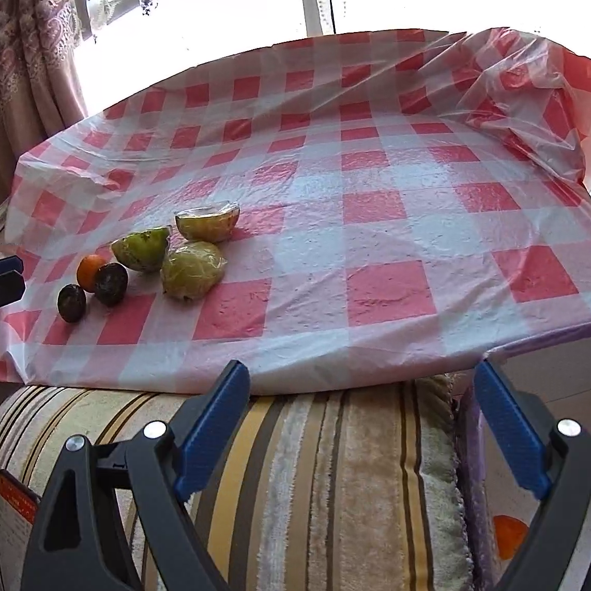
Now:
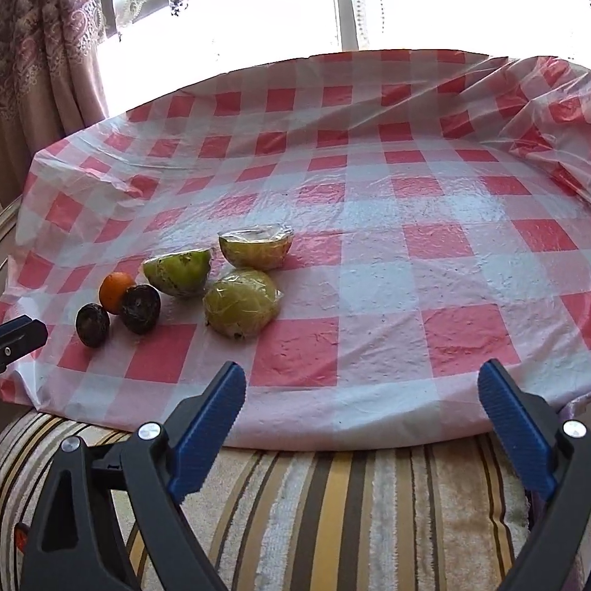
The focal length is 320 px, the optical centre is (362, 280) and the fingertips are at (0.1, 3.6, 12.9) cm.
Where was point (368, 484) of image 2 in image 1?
[280, 421]
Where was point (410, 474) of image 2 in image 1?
[322, 415]
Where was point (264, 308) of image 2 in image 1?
[207, 273]
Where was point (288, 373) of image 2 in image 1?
[224, 327]
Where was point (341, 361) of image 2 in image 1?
[269, 315]
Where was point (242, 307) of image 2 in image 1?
[189, 273]
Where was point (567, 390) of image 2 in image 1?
[487, 341]
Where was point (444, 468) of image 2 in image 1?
[357, 412]
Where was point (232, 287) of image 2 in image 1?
[181, 256]
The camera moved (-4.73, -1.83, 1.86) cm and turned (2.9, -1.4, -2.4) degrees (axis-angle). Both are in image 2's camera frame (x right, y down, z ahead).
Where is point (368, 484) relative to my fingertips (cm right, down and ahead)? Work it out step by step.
Same point in image 1: (280, 421)
Lens distortion: too large to triangulate
Depth ≈ 13.7 cm
Right of the camera ≈ 0.3 cm
Down from the camera ≈ 10.3 cm
From the fingertips = (right, down, depth) - fingertips = (0.3, 10.3, 13.7) - (0.1, 3.6, 12.9) = (0.2, 6.7, 0.8) cm
Between the fingers? no
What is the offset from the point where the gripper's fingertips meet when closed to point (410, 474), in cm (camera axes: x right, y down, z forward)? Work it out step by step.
Same point in image 1: (322, 415)
Lens distortion: too large to triangulate
Depth ≈ 14.4 cm
Right of the camera ≈ 2.5 cm
Down from the camera ≈ 10.2 cm
From the fingertips = (right, down, depth) - fingertips = (2.5, 10.2, 14.4) - (0.1, 3.6, 12.9) = (2.4, 6.6, 1.5) cm
Between the fingers? no
